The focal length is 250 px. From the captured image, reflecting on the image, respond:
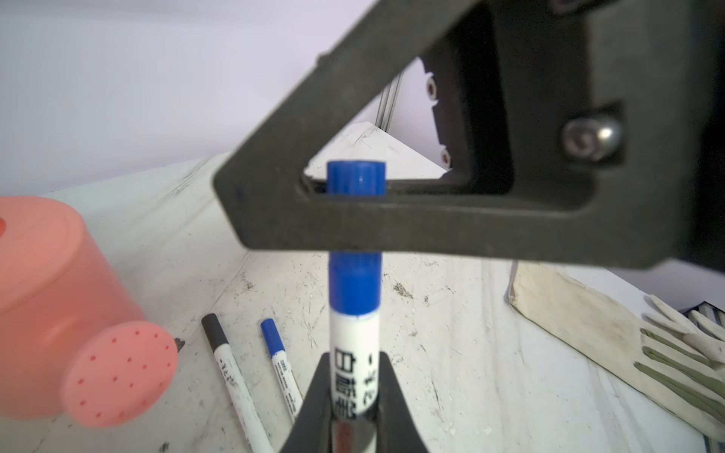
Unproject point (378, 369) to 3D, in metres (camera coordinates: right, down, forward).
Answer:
(0.006, 0.039, 0.073)

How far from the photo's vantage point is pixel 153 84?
344mm

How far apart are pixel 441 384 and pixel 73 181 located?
0.509 m

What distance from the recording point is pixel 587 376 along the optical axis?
29.8 centimetres

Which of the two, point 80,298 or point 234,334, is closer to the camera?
point 80,298

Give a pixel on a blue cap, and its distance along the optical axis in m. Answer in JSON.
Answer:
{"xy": [355, 282], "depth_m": 0.062}

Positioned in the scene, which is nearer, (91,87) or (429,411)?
(429,411)

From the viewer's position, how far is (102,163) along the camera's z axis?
1.140ft

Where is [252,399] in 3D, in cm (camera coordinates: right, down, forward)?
(-8.8, 14.2, 21.9)

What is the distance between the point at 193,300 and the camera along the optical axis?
0.267 metres

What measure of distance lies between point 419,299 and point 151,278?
307 millimetres

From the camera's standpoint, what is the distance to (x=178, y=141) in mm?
400

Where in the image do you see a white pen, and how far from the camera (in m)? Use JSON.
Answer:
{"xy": [354, 333], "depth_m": 0.066}

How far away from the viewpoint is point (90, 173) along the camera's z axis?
0.343 m

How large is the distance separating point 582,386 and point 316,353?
30.2 cm

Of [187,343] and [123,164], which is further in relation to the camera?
[123,164]

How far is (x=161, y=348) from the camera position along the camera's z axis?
133 millimetres

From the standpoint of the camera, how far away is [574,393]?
0.280 metres

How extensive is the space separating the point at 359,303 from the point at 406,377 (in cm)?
23.7
